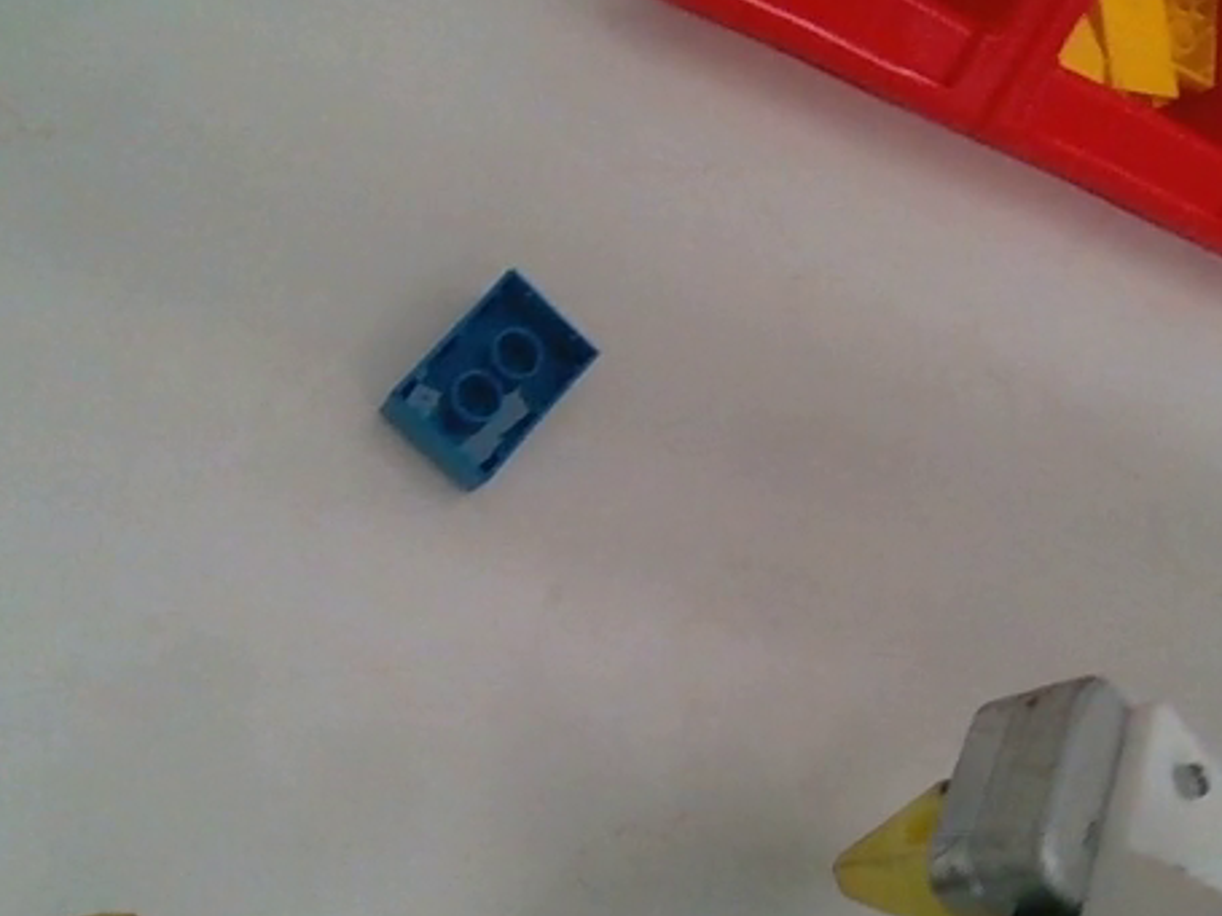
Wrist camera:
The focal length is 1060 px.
Q1. How far from the blue lego at (474,398) is the red tray at (952,30)? Tell me briefly.
A1. About 183 mm.

Q2. Compute the real length of the blue lego at (474,398). Tell me briefly.
A2. About 50 mm.

Q3. Planning a pinch grasp on the blue lego at (474,398): how wide is it? Tell me briefly.
A3. Roughly 31 mm.

